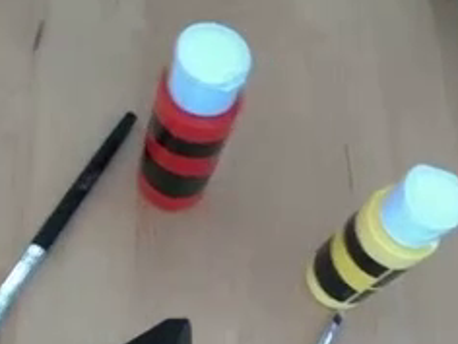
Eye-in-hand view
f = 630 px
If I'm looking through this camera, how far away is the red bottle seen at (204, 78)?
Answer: The depth of the red bottle seen at (204, 78) is 221 millimeters.
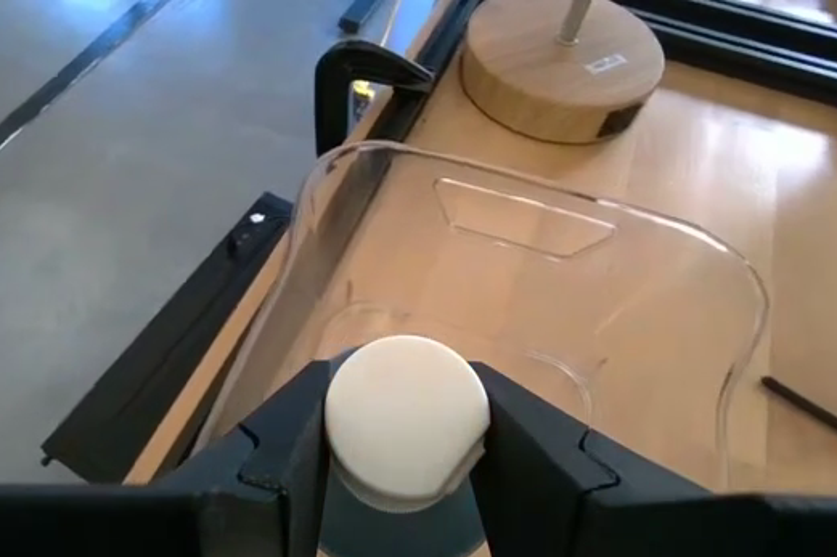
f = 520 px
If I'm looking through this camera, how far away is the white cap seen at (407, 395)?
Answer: The depth of the white cap seen at (407, 395) is 85 millimeters.
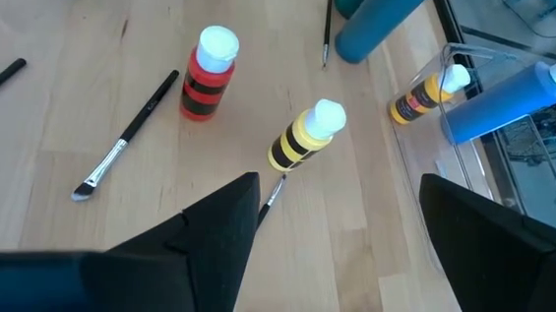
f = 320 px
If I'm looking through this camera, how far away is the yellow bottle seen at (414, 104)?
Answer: The depth of the yellow bottle seen at (414, 104) is 380 millimeters.
